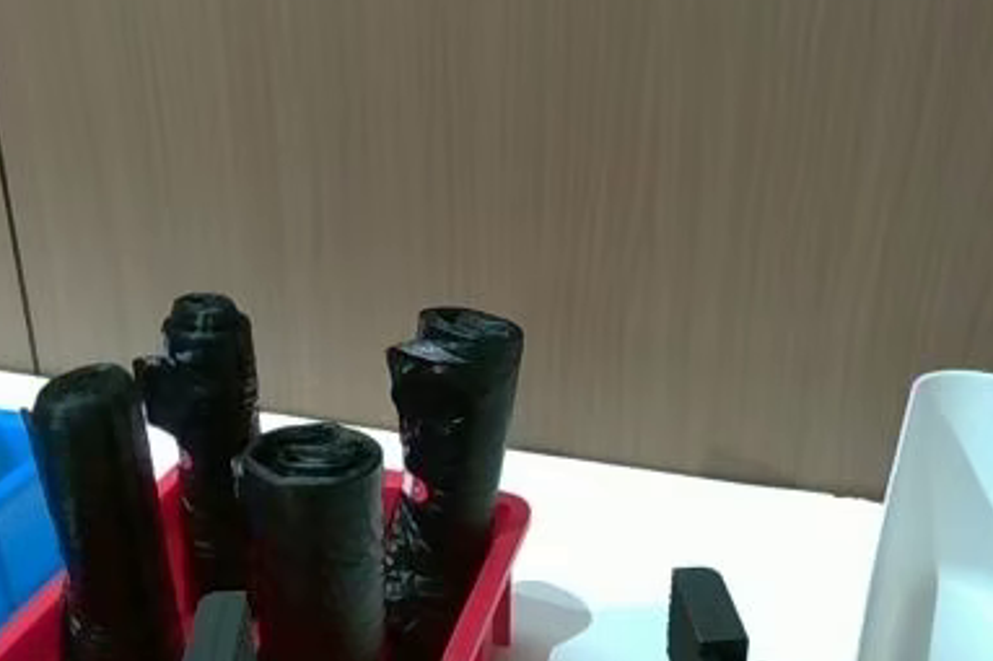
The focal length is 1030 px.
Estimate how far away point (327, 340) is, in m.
0.68
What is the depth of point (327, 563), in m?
0.33
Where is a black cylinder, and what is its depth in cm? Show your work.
Position in the image: (123, 638)
Edges: (62, 546), (162, 533)
Span in the image = sqrt((162 - 62)^2 + (546 - 533)^2) = 101 px
True span ≈ 3.7 cm
Depth = focal length * true span / span in the image = 1030 * 3.7 / 101 = 37.7 cm
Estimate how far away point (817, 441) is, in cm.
60.1
